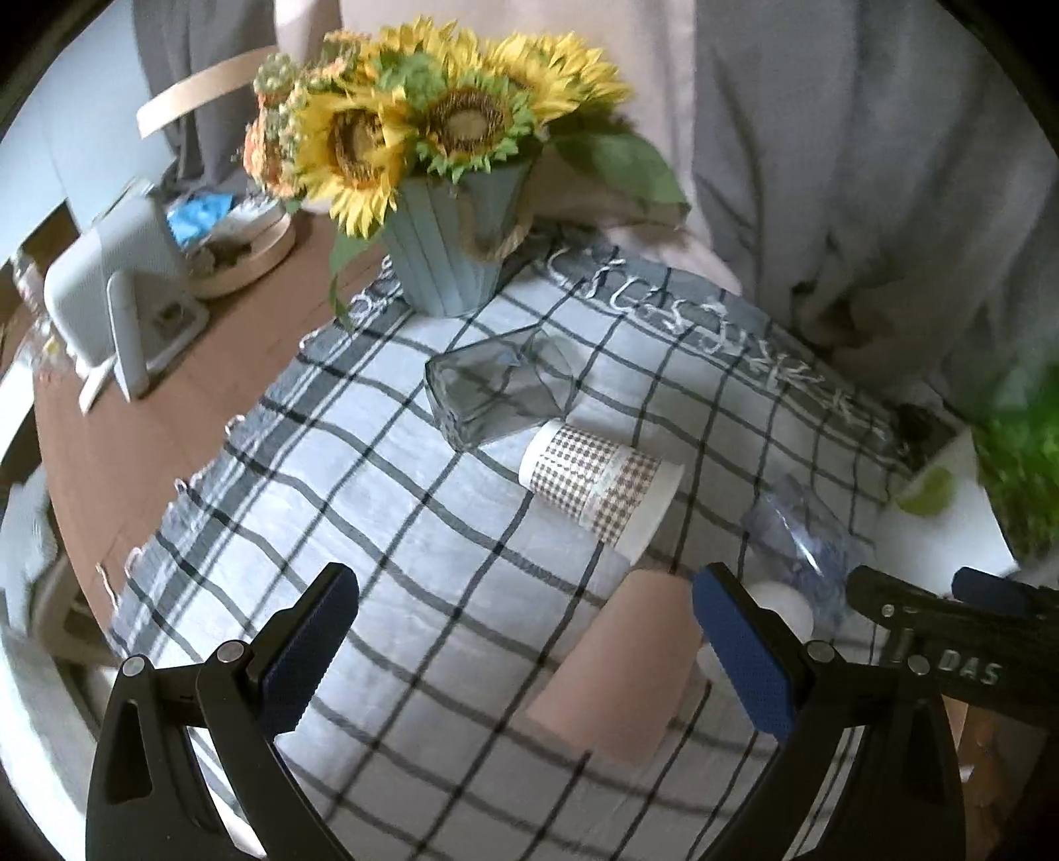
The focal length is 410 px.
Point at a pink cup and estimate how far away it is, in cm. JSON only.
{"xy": [616, 669], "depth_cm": 17.7}
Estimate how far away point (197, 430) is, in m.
0.288
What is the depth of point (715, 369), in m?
0.366
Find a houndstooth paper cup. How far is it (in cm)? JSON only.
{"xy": [599, 481], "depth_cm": 23.5}
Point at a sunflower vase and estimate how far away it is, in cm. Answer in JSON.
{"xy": [451, 259], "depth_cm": 30.2}
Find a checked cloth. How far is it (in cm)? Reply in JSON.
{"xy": [371, 504], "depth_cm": 27.1}
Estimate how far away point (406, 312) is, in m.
0.372
